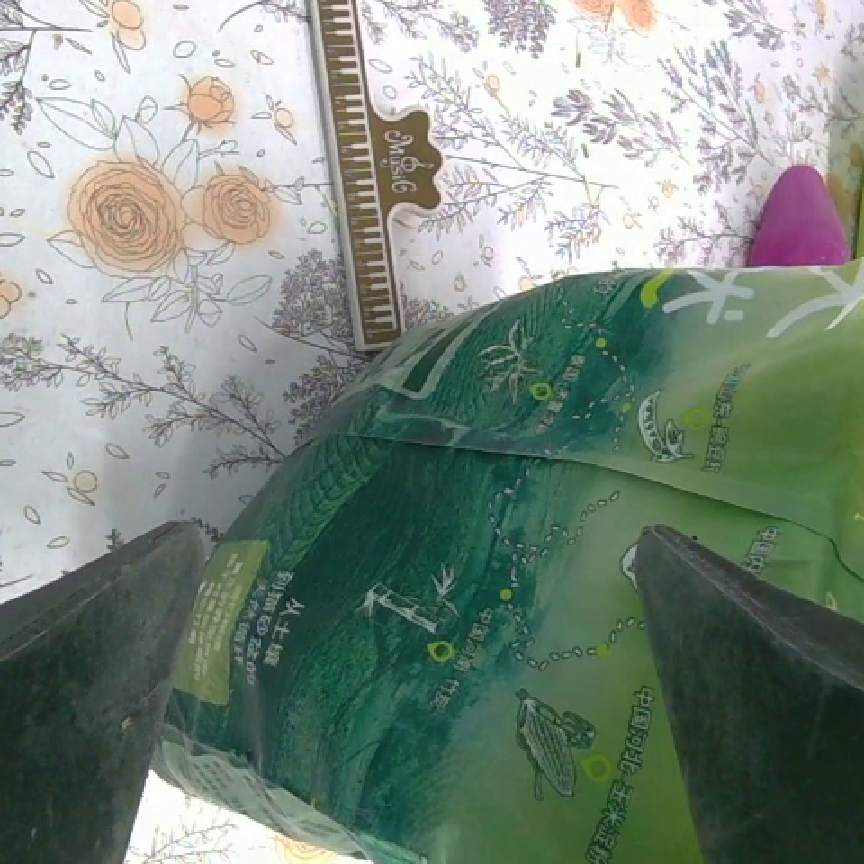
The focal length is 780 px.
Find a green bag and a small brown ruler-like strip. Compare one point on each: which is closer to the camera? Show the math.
Green bag: pixel (854, 414), depth ~ 15.1 cm
Small brown ruler-like strip: pixel (386, 161), depth ~ 31.5 cm
Compare the depths: 15.1 < 31.5
Closer: green bag
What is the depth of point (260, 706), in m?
0.186
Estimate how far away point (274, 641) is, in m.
0.189
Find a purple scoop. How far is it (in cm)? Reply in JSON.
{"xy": [800, 238], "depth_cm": 48.9}
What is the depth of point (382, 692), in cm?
16.5
